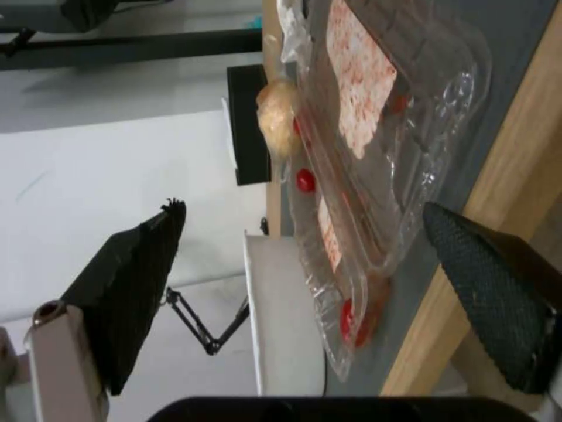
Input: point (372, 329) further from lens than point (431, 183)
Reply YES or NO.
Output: YES
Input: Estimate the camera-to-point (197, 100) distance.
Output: 889 mm
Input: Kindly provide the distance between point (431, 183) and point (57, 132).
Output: 926 mm
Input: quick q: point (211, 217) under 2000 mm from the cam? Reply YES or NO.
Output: YES
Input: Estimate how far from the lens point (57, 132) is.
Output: 757 mm
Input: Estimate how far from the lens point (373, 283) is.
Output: 190 mm
